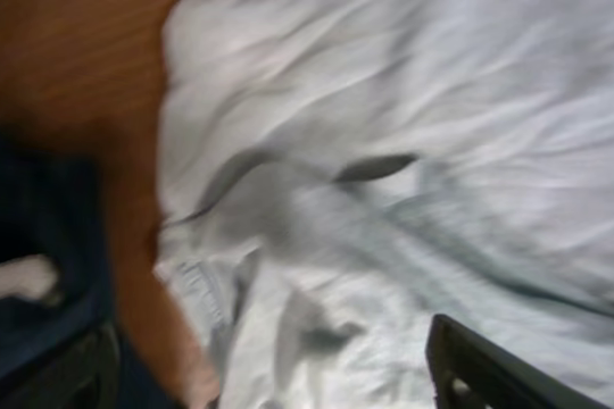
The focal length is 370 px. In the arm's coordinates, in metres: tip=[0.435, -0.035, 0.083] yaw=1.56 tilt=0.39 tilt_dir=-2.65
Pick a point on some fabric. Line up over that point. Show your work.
Fabric: at (399, 151)
Where the gripper would land: (307, 254)
Error right in the image ≈ 0.041 m
Error up in the image ≈ 0.050 m
Image right, in the arm's axes = (cos(yaw), sin(yaw)) = (cos(1.56), sin(1.56)) = (0.011, 1.000)
Image up, in the arm's axes = (-sin(yaw), cos(yaw)) = (-1.000, 0.011)
Move = error right · image right + error up · image up = 0.041 · (0.011, 1.000) + 0.050 · (-1.000, 0.011) = (-0.050, 0.042) m
Goal = tip + move = (0.435, -0.035) + (-0.050, 0.042) = (0.385, 0.007) m
Distance to move = √((-0.050)² + 0.042²) = 0.065 m
Lined up before the move (within 0.02 m)? 0.065 ≥ 0.02, so no
